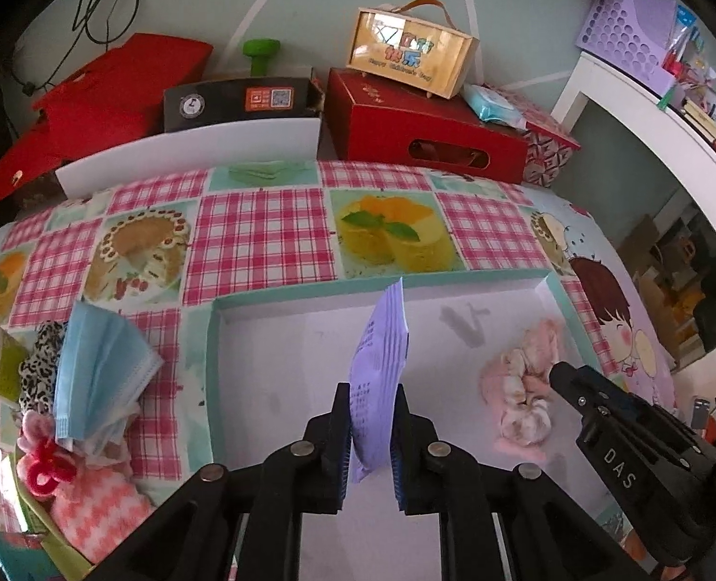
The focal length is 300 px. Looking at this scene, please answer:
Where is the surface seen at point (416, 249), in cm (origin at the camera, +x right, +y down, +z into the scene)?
(5.3, -3.8, 26.5)

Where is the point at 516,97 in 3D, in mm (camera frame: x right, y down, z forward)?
(370, -473, 522)

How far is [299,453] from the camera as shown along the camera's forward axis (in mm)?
70

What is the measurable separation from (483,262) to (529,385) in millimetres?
136

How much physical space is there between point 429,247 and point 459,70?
0.346 meters

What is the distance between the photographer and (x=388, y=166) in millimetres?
334

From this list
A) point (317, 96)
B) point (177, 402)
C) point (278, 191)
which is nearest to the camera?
point (177, 402)

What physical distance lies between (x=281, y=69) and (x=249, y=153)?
317 millimetres

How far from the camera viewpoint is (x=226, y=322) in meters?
0.188

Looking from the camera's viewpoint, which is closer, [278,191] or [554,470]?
[554,470]

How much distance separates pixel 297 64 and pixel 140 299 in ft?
1.802

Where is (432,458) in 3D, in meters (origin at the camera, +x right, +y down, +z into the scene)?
(0.020, 0.044, 0.067)

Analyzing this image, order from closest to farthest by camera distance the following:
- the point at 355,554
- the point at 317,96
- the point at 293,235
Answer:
the point at 355,554 < the point at 293,235 < the point at 317,96

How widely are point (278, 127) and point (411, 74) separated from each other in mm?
272

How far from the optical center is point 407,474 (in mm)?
64

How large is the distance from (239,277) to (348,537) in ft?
0.648

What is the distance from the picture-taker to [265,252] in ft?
0.774

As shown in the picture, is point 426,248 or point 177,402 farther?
point 426,248

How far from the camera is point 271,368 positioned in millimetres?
182

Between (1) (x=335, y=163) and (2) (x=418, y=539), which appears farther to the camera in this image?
(1) (x=335, y=163)

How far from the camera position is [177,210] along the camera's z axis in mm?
244

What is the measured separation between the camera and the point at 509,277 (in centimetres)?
23.8

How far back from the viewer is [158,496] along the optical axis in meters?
0.120
